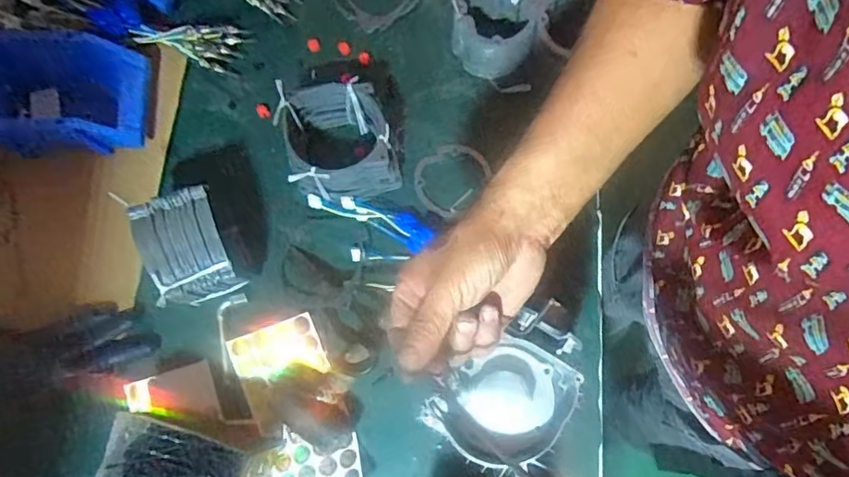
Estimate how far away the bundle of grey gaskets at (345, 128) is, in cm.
64.0
